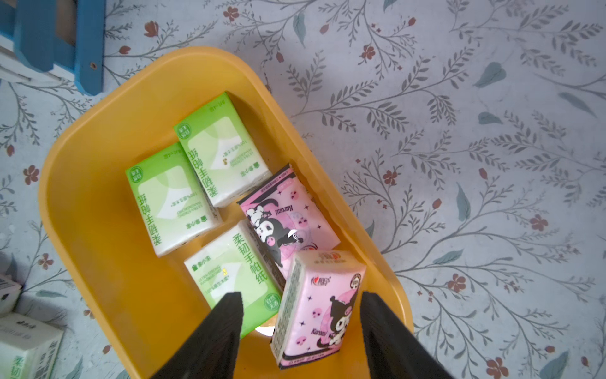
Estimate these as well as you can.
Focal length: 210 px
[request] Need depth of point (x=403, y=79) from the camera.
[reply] About 203 millimetres
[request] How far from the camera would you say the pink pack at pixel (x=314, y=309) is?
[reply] About 136 millimetres
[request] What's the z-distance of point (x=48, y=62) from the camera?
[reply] About 164 millimetres
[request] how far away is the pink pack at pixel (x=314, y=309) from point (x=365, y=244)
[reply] About 51 millimetres
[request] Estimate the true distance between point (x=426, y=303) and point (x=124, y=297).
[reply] About 244 millimetres
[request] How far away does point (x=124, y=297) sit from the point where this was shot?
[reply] About 151 millimetres
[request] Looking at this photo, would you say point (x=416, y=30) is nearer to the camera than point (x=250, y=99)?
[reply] No
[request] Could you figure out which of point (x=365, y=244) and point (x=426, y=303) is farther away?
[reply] Point (x=426, y=303)
